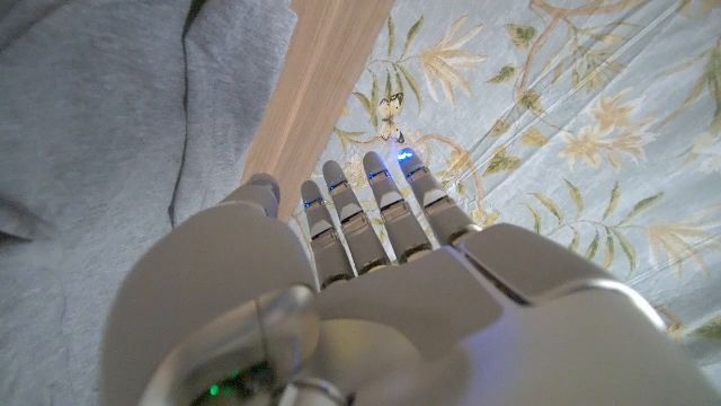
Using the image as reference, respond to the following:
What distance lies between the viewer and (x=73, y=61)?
0.120 m

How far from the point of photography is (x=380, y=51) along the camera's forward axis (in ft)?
1.456

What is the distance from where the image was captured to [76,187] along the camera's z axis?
14.2cm

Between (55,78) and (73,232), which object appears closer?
(55,78)

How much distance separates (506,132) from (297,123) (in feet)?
1.107

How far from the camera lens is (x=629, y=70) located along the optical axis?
0.336 m

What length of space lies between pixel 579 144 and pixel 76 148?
1.820ft

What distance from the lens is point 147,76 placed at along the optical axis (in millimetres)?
148

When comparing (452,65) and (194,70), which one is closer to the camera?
(194,70)

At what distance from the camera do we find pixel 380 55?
17.57 inches

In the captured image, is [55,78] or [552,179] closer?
[55,78]

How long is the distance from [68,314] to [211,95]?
201 mm

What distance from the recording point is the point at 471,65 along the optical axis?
1.312 feet

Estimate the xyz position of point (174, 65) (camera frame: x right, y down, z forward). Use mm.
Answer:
(-113, -82, 157)

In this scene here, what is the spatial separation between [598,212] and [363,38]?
454 millimetres

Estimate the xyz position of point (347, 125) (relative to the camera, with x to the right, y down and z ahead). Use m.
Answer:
(-0.015, -0.157, 0.513)

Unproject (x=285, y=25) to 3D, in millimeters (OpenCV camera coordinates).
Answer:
(-49, -120, 178)

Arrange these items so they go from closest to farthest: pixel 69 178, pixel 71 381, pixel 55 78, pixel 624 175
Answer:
1. pixel 55 78
2. pixel 69 178
3. pixel 71 381
4. pixel 624 175

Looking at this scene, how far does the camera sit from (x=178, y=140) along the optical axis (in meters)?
0.181

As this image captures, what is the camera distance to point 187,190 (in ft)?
0.713

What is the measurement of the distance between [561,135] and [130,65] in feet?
1.672

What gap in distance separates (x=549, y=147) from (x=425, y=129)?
0.195 m

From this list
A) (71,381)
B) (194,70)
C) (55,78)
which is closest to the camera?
(55,78)
